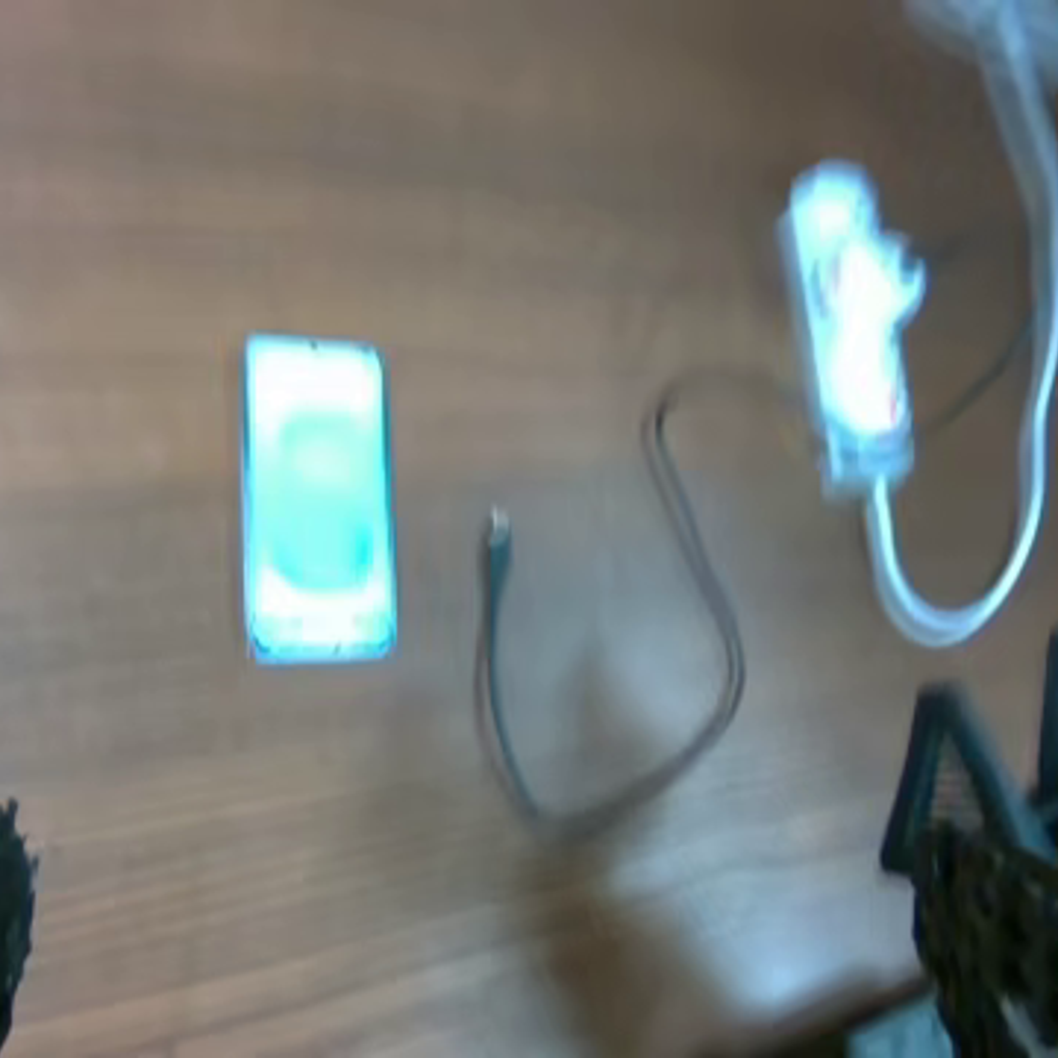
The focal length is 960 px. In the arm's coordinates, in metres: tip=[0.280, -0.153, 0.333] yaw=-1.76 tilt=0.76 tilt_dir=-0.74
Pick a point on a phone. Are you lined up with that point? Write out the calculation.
Phone: pixel (318, 456)
Going straight down, the gripper lands at: (119, 736)
Gap right in the picture ≈ 0.082 m
Gap up in the picture ≈ 0.132 m
Picture right, in the arm's axes = (cos(yaw), sin(yaw)) = (cos(-1.76), sin(-1.76)) = (-0.188, -0.982)
Picture up, in the arm's axes = (-sin(yaw), cos(yaw)) = (0.982, -0.188)
Move = gap right · picture right + gap up · picture up = 0.082 · (-0.188, -0.982) + 0.132 · (0.982, -0.188) = (0.114, -0.105) m
New position = tip + move = (0.280, -0.153) + (0.114, -0.105) = (0.394, -0.258) m
Distance to move = √(0.114² + (-0.105)²) = 0.155 m
Lined up (within 0.02 m)? 0.155 ≥ 0.02, so no
